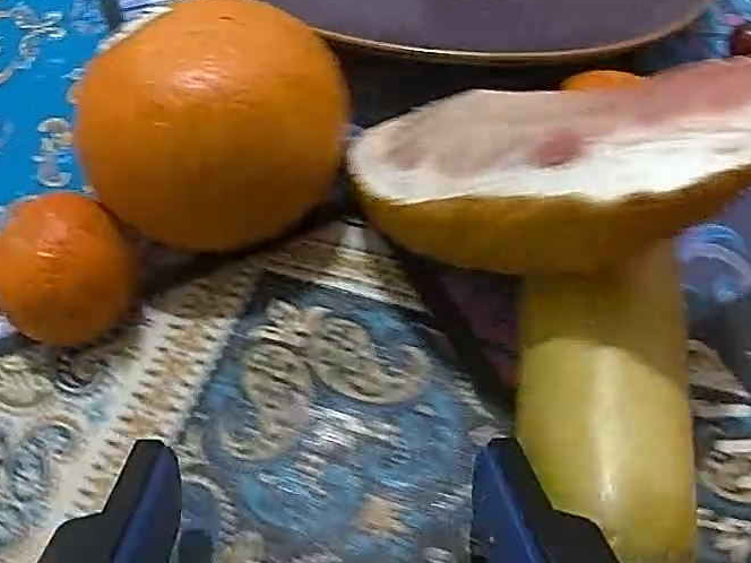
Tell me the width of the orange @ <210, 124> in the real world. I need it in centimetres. 6.4 cm
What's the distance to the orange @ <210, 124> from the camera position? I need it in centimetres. 14.5 cm
